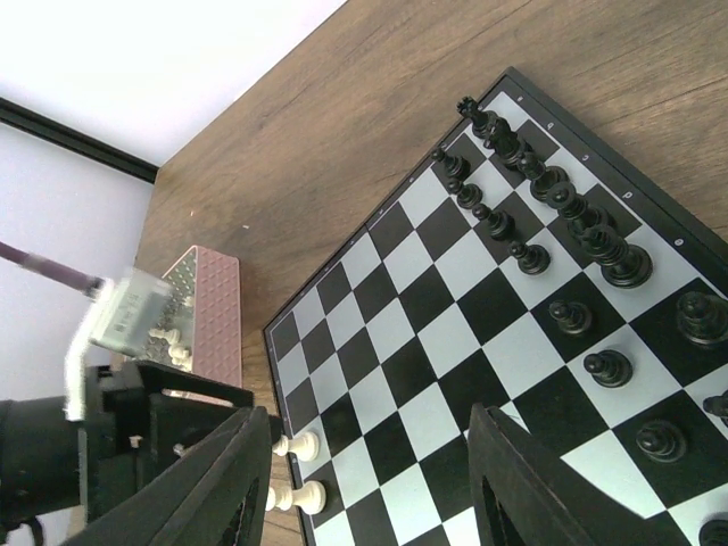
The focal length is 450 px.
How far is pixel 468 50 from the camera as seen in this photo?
331 mm

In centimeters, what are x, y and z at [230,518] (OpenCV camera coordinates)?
(-2.2, 4.1, 7.4)

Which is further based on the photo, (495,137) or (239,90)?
(239,90)

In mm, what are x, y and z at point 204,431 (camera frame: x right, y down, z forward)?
(-81, 81, 226)

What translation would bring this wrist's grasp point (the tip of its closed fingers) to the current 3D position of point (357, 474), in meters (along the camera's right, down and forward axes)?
(-0.004, 0.088, 0.173)

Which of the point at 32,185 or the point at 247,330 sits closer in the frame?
the point at 247,330

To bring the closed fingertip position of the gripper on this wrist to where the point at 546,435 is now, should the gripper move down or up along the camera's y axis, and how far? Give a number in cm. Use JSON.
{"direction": "down", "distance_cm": 3.8}

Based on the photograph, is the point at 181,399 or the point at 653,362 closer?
the point at 653,362

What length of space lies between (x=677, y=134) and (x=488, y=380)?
0.491 feet

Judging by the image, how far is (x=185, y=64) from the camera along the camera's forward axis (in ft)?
2.087

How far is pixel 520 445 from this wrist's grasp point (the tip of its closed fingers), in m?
0.034

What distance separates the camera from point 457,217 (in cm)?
27.1

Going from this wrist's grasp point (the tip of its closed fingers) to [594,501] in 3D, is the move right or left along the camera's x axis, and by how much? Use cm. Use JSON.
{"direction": "right", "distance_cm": 2.9}

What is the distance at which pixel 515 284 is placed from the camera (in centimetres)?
23.0

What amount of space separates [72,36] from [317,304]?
0.566 m

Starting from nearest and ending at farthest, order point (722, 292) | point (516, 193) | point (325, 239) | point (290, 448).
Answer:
1. point (722, 292)
2. point (516, 193)
3. point (290, 448)
4. point (325, 239)

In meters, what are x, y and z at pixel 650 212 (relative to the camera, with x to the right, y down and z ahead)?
(0.127, -0.027, 0.194)

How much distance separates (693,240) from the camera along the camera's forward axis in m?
0.179

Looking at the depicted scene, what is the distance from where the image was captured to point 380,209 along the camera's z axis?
32.4 cm

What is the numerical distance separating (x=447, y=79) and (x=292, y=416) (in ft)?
0.920

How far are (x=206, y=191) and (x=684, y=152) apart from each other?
56.9 centimetres

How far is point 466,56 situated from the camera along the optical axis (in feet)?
1.083

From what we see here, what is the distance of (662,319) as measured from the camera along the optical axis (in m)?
0.179

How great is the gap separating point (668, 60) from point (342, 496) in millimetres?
301

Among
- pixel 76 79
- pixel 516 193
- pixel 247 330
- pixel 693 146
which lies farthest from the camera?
pixel 76 79

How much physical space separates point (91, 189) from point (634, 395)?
0.909 metres

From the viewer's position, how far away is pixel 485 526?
0.085 metres
